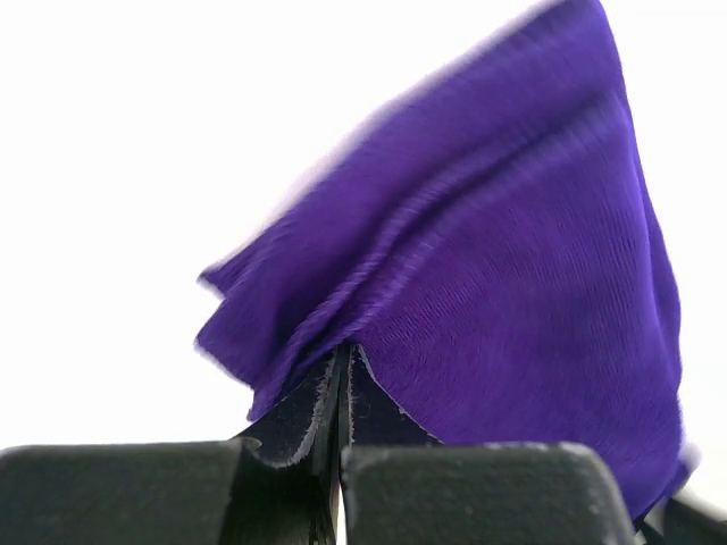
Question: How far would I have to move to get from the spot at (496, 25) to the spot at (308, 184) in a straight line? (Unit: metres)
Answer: Approx. 0.070 m

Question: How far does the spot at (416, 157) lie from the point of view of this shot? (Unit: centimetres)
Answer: Approx. 13.0 cm

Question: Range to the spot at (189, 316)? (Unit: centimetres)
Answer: Approx. 13.7 cm

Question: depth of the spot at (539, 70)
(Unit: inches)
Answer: Approx. 5.2 in

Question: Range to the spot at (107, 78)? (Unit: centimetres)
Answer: Approx. 10.4 cm

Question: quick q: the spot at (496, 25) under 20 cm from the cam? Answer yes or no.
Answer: Yes

